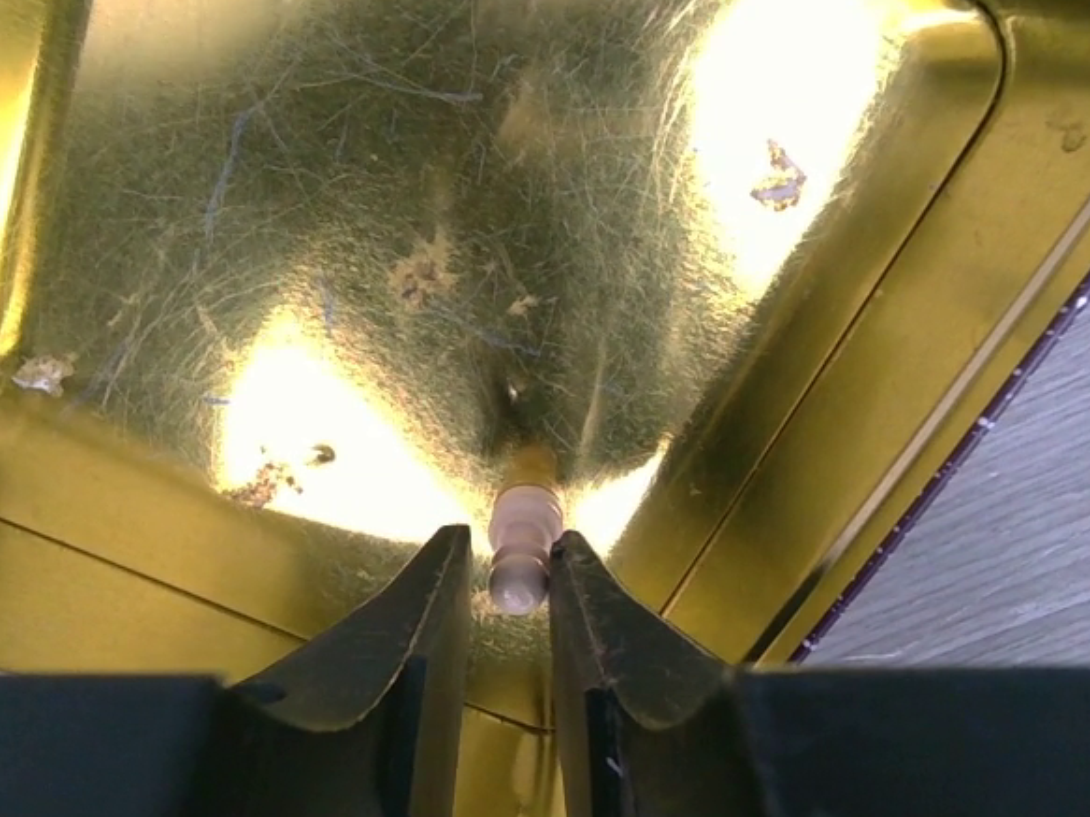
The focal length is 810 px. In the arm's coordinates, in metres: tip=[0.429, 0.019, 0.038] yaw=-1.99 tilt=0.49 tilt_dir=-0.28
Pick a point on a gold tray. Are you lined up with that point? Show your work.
Gold tray: at (230, 270)
Spot straight below the gripper: (504, 547)
Error right in the picture ≈ -0.051 m
Error up in the picture ≈ 0.047 m
Picture right, in the arm's axes = (cos(yaw), sin(yaw)) = (cos(-1.99), sin(-1.99)) = (-0.407, -0.913)
Picture up, in the arm's axes = (-sin(yaw), cos(yaw)) = (0.913, -0.407)
Move = error right × picture right + error up × picture up = -0.051 × (-0.407, -0.913) + 0.047 × (0.913, -0.407) = (0.064, 0.027) m
New position = tip + move = (0.429, 0.019) + (0.064, 0.027) = (0.493, 0.046) m
Length of the move = √(0.064² + 0.027²) = 0.069 m
Lined up (within 0.02 m)? 0.069 ≥ 0.02, so no
